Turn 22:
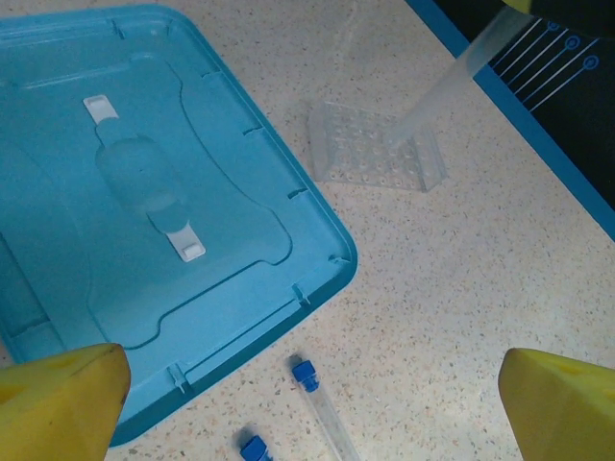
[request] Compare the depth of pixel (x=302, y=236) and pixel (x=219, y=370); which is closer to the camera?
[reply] pixel (x=219, y=370)
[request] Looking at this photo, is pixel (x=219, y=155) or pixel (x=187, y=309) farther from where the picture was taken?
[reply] pixel (x=219, y=155)
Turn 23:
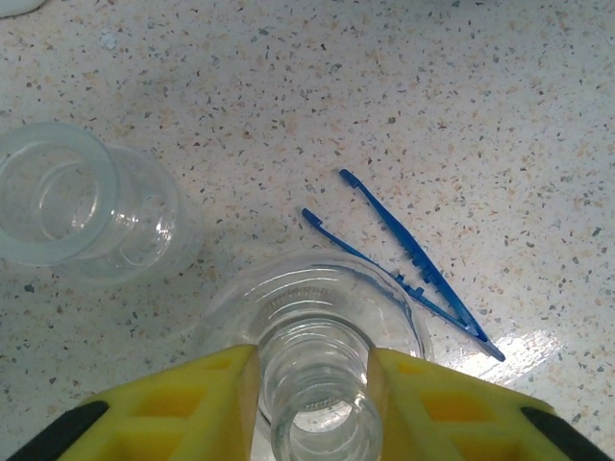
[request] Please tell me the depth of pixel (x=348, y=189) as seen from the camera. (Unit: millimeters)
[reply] 171
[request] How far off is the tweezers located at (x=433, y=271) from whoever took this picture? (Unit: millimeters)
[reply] 165
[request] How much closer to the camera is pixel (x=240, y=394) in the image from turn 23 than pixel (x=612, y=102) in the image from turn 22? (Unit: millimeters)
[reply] 426
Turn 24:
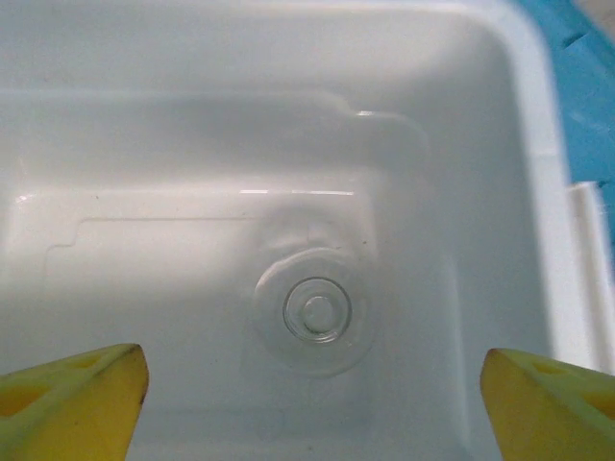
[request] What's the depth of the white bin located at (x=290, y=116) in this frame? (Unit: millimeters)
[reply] 189
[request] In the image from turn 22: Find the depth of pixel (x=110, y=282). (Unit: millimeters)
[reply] 256
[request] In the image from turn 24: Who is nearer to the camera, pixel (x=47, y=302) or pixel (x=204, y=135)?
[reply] pixel (x=204, y=135)
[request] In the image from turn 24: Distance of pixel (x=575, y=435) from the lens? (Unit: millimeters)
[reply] 62
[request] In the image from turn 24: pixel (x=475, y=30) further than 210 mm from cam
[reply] No
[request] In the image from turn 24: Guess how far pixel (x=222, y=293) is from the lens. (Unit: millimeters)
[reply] 274
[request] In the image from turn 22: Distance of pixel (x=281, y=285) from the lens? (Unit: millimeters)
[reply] 299
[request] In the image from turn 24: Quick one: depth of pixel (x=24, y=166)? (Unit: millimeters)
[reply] 251
